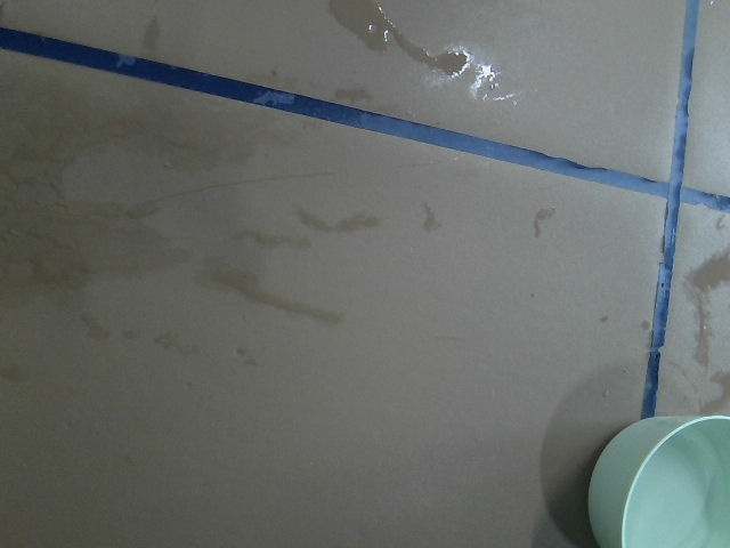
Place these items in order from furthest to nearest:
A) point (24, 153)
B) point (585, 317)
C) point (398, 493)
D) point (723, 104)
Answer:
point (723, 104) → point (585, 317) → point (398, 493) → point (24, 153)

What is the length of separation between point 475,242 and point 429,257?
30 millimetres

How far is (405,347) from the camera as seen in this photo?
0.30m

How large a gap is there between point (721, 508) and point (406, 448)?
213mm

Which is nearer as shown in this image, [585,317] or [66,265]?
[66,265]

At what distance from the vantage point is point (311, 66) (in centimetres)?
28.6

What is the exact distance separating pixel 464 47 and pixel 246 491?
274mm

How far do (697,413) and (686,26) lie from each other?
0.837 ft

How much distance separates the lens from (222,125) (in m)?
0.27

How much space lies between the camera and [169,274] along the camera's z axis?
267 mm

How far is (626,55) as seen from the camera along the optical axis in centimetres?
33.6

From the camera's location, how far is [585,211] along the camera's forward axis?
0.33 m

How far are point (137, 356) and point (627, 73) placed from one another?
13.17 inches

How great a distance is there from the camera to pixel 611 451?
1.034 feet

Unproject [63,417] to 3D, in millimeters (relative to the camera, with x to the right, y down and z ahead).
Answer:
(-145, 67, 254)

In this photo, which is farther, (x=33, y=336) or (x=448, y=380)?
(x=448, y=380)

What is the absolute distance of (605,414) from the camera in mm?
330

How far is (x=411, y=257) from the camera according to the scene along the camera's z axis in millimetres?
299

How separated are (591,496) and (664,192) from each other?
0.20m

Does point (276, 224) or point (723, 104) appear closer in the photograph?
point (276, 224)

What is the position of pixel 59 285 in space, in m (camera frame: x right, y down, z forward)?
(-0.147, 0.004, 0.254)

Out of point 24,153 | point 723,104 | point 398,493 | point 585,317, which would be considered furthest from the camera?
point 723,104

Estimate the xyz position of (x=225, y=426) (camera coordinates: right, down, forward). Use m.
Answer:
(-0.072, 0.077, 0.273)
